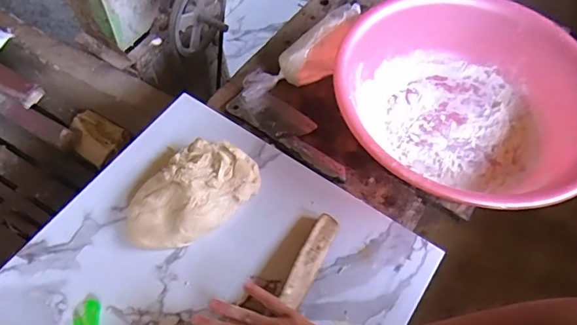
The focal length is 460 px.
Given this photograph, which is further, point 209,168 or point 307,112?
point 307,112

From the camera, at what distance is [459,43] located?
2.758 feet

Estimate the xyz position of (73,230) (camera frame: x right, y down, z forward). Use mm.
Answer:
(-314, 99, 671)

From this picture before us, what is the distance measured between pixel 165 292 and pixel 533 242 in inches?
63.13

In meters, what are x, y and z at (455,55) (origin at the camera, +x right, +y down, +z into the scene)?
(0.312, -0.200, 0.858)

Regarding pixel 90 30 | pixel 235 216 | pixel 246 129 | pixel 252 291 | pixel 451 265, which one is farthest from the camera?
pixel 451 265

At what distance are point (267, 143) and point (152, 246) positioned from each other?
24.1cm

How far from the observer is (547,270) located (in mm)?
1738

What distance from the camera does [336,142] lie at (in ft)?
2.54

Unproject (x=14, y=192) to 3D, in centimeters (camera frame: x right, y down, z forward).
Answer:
(-67.0, 7.3, 112.3)

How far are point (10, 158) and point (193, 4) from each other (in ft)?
1.99

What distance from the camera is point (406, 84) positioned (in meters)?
0.84

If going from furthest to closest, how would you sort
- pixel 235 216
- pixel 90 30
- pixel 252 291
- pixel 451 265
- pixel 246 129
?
pixel 451 265 > pixel 90 30 > pixel 246 129 > pixel 235 216 > pixel 252 291

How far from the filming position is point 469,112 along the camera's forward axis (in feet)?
2.69

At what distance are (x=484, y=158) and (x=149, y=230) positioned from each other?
21.43 inches

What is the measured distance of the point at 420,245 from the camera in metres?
0.67

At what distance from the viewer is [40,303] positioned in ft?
2.01

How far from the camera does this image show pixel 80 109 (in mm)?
1230

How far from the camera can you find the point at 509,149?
0.78 meters

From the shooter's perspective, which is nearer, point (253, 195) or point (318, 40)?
point (253, 195)

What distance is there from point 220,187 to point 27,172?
0.73 meters

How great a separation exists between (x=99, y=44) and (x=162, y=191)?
1.925 feet

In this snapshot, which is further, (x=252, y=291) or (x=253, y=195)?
(x=253, y=195)
